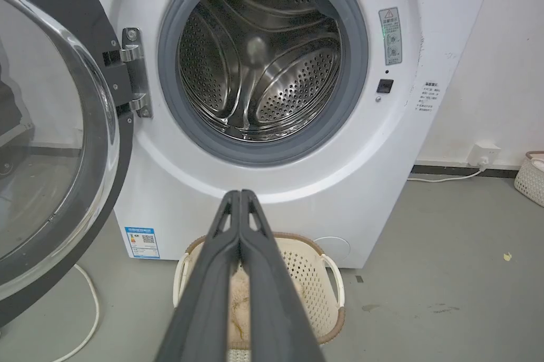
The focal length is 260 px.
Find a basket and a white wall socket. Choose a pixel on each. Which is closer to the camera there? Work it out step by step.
Basket: at (306, 259), depth ≈ 58.7 cm
White wall socket: at (484, 153), depth ≈ 102.4 cm
Compare the depths: 58.7 < 102.4
Answer: basket
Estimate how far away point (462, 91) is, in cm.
92.1
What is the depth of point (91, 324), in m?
0.552
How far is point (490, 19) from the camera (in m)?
0.785
